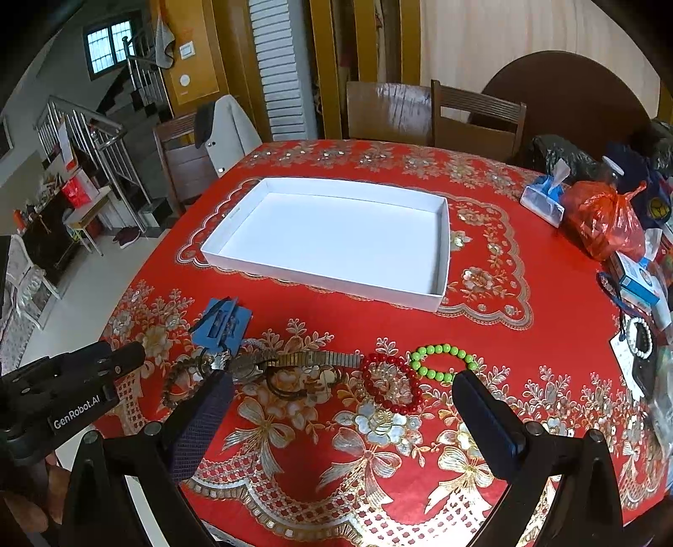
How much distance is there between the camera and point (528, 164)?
0.671 m

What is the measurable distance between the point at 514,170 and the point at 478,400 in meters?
0.728

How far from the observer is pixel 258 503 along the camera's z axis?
0.594 feet

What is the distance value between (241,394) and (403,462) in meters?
0.178

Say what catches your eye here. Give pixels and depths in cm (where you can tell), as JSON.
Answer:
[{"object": "tissue pack", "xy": [544, 200], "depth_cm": 37.5}, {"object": "white bead bracelet", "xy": [639, 332]}, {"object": "orange plastic bag", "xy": [606, 219]}, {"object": "red bracelet", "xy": [393, 385]}]

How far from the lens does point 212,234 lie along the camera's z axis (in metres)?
0.359

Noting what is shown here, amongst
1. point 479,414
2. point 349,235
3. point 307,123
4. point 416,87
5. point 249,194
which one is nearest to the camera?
point 479,414

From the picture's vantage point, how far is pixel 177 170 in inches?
34.33

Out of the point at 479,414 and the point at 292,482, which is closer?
the point at 479,414

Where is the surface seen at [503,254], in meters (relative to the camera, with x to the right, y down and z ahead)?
(0.256, -0.068, 0.343)

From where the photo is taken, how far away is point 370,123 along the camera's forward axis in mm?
905

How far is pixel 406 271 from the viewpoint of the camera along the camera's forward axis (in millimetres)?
331

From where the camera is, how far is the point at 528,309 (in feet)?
0.930

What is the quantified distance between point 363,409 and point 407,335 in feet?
0.313

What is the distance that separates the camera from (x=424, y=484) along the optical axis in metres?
0.185

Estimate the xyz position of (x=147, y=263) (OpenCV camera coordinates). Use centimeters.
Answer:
(-36.5, -6.7, 39.1)

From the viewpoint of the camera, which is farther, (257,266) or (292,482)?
(257,266)

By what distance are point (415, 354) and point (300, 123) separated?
120.0 cm
